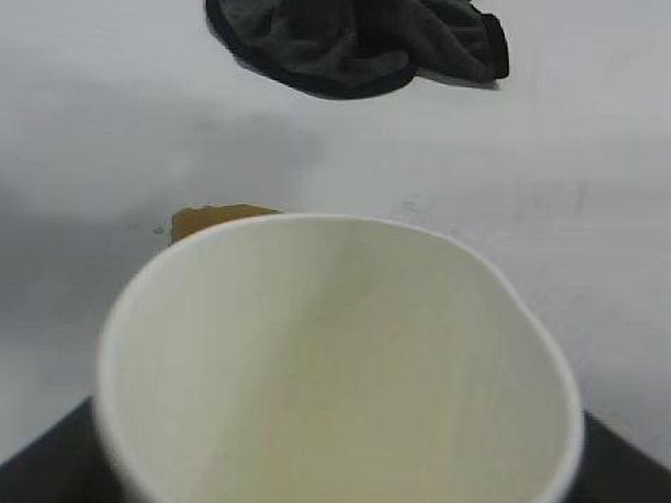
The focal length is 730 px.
Input: What's the depth to the spot at pixel <300, 313>? No need to be exact.
Output: The scene depth at the spot at pixel <300, 313> is 13 centimetres.
Input: Depth of the spot at pixel <664, 268> from the viewer? No need to be exact.
Output: The camera's distance to the spot at pixel <664, 268> comes out to 29 centimetres.
Input: Work out how far the spot at pixel <317, 14> is from the camera's viewpoint. No need to be exact.
Output: The range from the camera to the spot at pixel <317, 14> is 36 centimetres.
Input: How much is the distance from the spot at pixel <38, 241> to the spot at pixel <300, 313>? No need to be exact.
Output: The spot at pixel <38, 241> and the spot at pixel <300, 313> sit about 16 centimetres from each other.
Input: Identify whichever of the spot at pixel <453, 276> and the spot at pixel <168, 26> lies farther from the camera.
Output: Between the spot at pixel <453, 276> and the spot at pixel <168, 26>, the more distant from the lens is the spot at pixel <168, 26>.
Input: Say the depth of the spot at pixel <169, 454>. No need to be exact.
Output: The image puts the spot at pixel <169, 454> at a depth of 12 centimetres.
